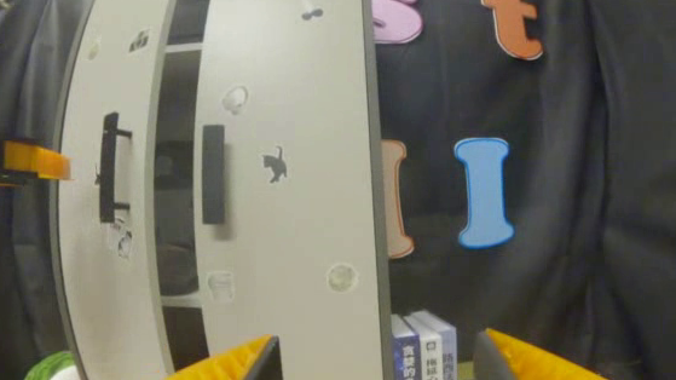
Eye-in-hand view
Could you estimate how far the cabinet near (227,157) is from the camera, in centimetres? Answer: About 52.0 cm.
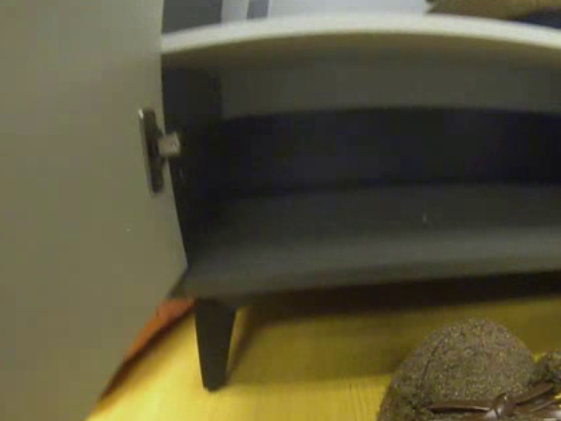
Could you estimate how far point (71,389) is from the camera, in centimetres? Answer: About 15.1 cm.
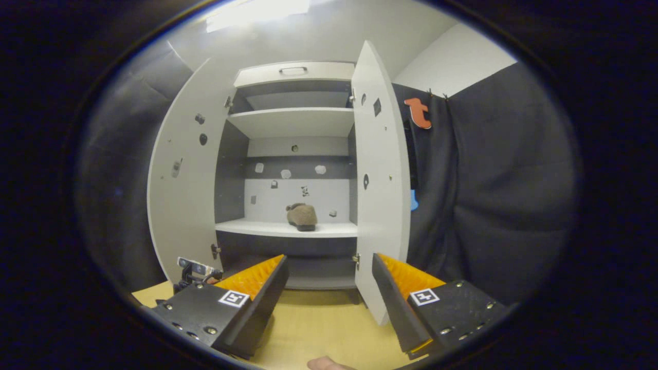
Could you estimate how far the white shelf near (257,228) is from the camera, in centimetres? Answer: About 46.8 cm.
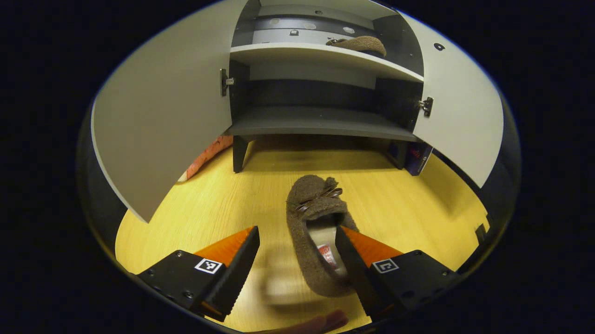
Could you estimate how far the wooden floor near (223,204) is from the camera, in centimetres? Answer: About 24.5 cm.
